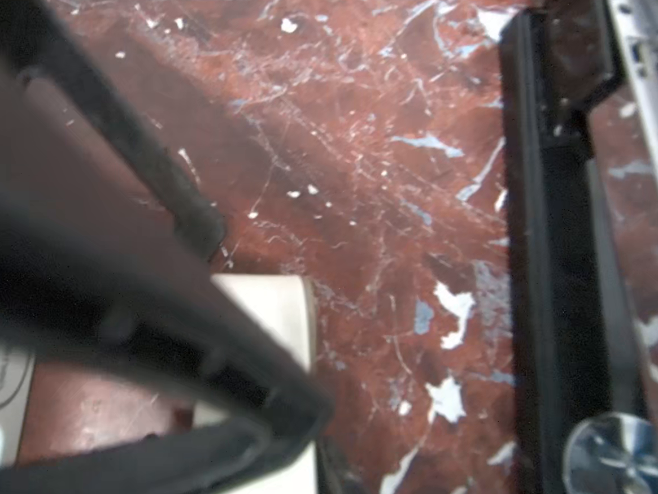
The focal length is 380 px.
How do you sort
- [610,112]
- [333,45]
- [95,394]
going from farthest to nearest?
1. [333,45]
2. [610,112]
3. [95,394]

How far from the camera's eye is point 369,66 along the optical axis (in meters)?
0.14

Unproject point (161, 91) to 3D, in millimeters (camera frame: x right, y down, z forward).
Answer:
(-61, -53, 127)

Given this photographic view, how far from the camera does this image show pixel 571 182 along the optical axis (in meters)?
0.13

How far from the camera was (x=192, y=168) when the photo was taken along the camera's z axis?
120 millimetres

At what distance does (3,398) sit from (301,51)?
139 millimetres

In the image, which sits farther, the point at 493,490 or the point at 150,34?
the point at 150,34

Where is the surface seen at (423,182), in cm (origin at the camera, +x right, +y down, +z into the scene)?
(2.8, -1.9, 13.1)

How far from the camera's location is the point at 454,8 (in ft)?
0.51

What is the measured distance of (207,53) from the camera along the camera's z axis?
13.4 cm

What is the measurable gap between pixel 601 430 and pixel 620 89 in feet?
0.25

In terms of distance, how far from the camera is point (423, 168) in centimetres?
13.3

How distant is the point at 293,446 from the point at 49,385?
3.08 inches

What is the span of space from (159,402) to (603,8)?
0.509ft

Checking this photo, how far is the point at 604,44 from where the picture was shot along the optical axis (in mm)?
118

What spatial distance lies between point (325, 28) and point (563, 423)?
0.436 feet

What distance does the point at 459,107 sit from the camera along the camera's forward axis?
0.466ft

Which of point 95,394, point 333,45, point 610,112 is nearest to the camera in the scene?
point 95,394

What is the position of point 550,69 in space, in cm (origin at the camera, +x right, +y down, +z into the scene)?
(6.4, -5.1, 13.5)

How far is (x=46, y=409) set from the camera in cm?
9.2

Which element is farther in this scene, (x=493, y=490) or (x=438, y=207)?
(x=438, y=207)

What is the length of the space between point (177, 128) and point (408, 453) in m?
0.11

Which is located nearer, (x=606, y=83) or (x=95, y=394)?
(x=95, y=394)
